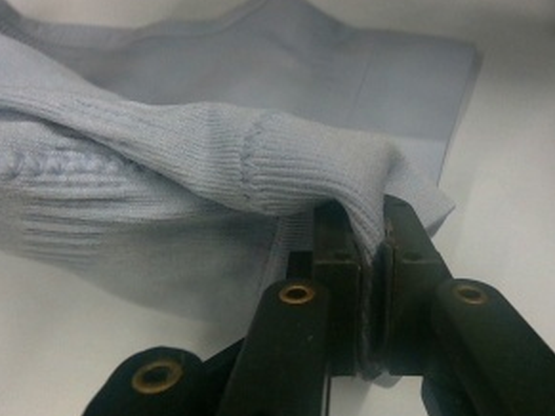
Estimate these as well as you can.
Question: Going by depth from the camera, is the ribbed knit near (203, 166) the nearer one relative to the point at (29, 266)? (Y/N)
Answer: Y.

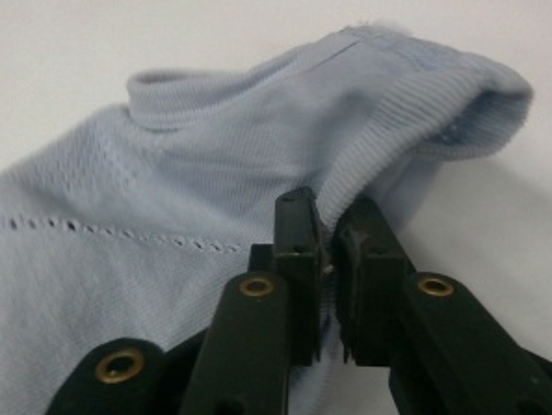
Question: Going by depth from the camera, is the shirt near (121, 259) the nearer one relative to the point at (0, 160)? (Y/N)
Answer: Y.

